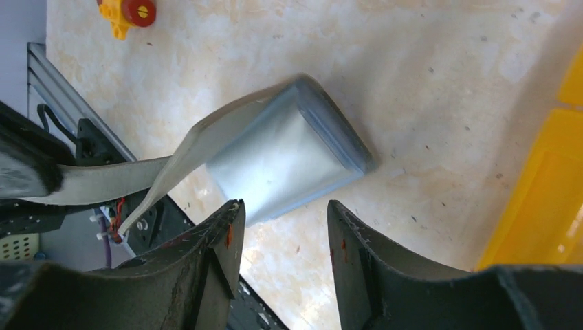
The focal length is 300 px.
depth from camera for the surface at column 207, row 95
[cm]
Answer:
Roughly 26.1 centimetres.
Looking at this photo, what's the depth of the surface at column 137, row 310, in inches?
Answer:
Its depth is about 2.0 inches.
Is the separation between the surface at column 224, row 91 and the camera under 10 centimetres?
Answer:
Nope.
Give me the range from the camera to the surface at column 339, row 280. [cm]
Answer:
Looks like 11.2 centimetres.
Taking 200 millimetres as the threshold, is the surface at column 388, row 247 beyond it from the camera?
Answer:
Nope.
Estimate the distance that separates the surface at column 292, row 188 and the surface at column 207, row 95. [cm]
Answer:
13.3 centimetres or so.
